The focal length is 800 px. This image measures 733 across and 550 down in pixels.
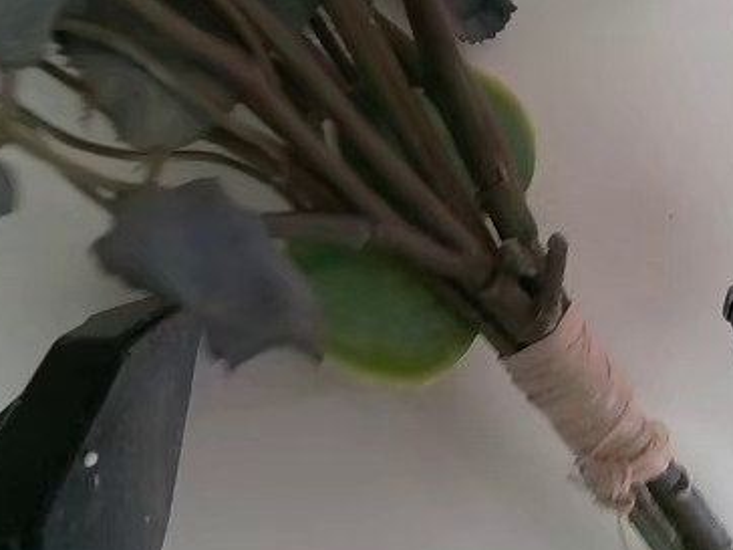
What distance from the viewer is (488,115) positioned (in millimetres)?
106

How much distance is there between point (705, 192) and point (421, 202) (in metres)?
0.061

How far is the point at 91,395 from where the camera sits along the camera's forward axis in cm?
7.2

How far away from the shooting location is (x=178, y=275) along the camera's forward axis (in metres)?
0.073

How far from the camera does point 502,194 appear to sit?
0.107 meters

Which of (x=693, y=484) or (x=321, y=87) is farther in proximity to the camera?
(x=693, y=484)

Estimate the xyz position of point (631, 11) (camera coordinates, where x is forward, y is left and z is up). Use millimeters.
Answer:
(136, -46, 46)

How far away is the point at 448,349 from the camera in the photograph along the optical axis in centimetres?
11.2

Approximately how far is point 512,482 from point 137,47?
87 mm

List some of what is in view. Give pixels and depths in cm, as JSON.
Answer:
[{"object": "bound stem", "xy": [587, 401], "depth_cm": 11.6}]

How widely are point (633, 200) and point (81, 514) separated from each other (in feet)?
0.332

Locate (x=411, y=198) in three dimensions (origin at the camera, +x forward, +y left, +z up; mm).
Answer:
(104, -6, 10)

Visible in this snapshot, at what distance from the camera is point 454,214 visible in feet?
0.350

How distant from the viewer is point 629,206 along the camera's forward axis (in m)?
0.133

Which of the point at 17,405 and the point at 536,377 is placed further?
the point at 536,377

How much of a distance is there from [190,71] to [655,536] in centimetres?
9.6

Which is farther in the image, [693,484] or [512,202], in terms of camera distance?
[693,484]

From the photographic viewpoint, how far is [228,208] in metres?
0.080
